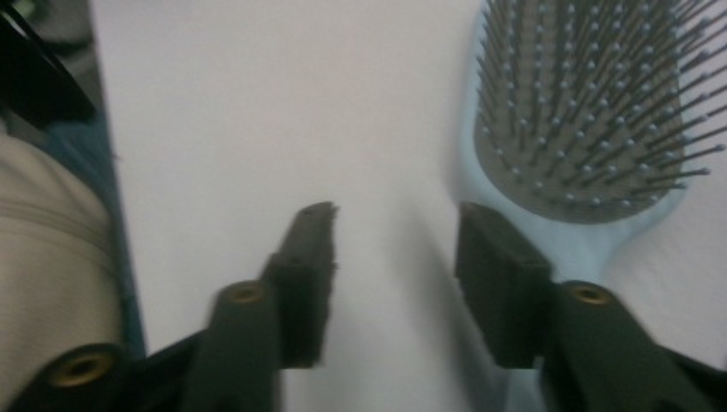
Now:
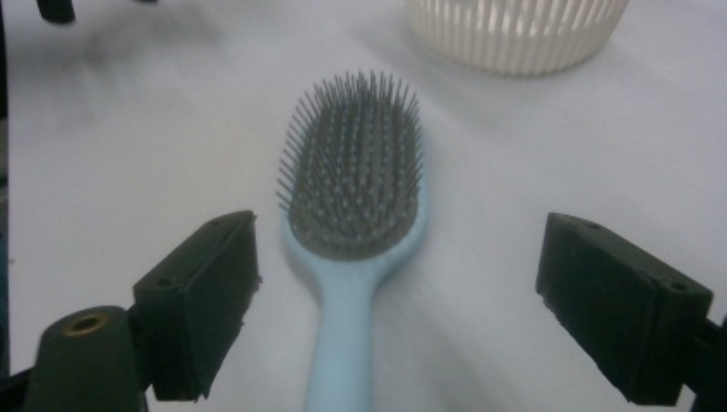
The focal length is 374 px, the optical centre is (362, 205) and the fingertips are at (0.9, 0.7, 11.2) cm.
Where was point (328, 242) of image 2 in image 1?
[541, 192]
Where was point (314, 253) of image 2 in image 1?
[516, 201]
